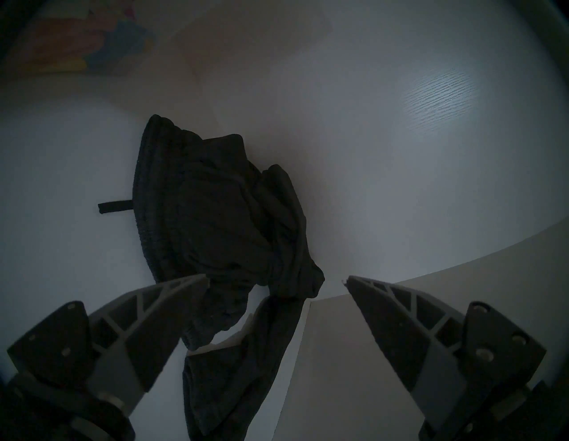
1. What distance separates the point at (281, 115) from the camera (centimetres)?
38.6 cm.
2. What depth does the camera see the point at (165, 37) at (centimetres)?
22.2 cm.
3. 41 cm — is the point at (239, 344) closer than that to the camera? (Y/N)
Y.
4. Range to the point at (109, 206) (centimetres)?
18.4 cm.
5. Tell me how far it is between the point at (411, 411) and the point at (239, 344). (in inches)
9.1 in.
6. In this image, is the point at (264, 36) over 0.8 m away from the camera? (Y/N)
N.
